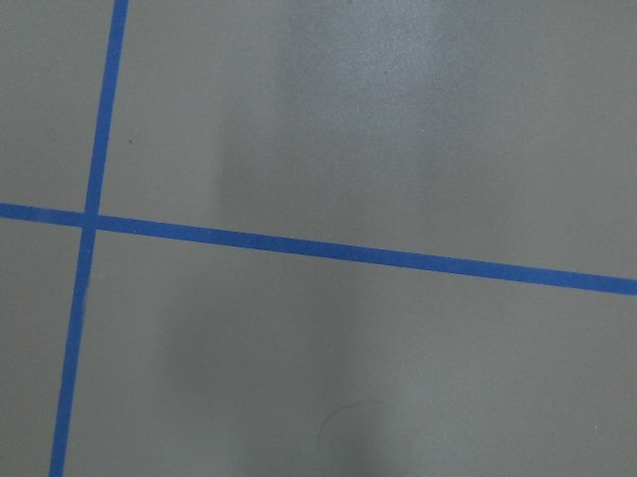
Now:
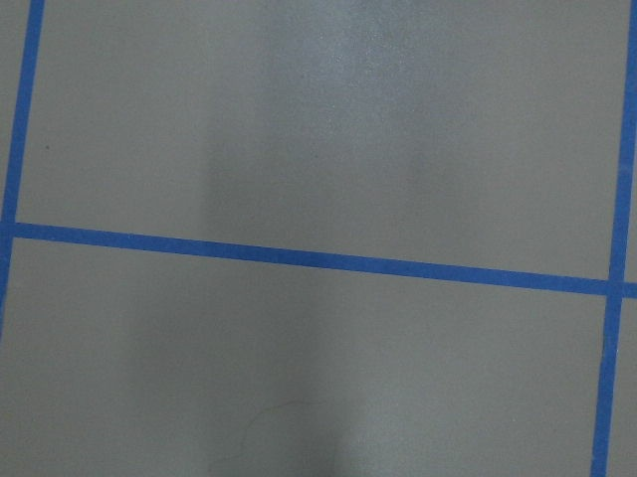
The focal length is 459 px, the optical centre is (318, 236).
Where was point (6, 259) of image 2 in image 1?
[88, 251]
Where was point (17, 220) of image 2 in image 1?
[100, 212]
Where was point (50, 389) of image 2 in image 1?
[129, 380]
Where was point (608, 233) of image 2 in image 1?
out of view
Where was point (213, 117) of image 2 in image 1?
[295, 114]
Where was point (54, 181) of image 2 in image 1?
[136, 175]
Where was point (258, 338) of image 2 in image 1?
[336, 336]
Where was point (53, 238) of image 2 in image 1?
[134, 232]
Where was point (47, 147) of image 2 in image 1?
[130, 141]
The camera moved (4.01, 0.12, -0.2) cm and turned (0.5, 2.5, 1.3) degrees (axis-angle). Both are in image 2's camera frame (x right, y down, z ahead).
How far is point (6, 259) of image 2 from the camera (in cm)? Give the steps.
In image 1: (88, 251)
Lens distortion: small
Corrected for the turn = (88, 251) rotated by (-0.5, -2.5, -1.3) degrees = (63, 261)
Shift in x = 63 - 6 = 57 px
Pixels from centre = 63 - 318 = -255 px
Depth = (focal length * move right - pixels from centre * move ahead) / shift = (459 * 4.01 - (-255) * (-0.2)) / 57 = (1840.59 - 51) / 57 = 1789.59 / 57 = 31.4 cm
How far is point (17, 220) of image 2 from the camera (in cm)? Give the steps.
In image 1: (100, 212)
Lens distortion: small
Corrected for the turn = (100, 212) rotated by (-0.5, -2.5, -1.3) degrees = (75, 221)
Shift in x = 75 - 17 = 58 px
Pixels from centre = 75 - 318 = -243 px
Depth = (focal length * move right - pixels from centre * move ahead) / shift = (459 * 4.01 - (-243) * (-0.2)) / 58 = (1840.59 - 48.6) / 58 = 1791.99 / 58 = 30.9 cm
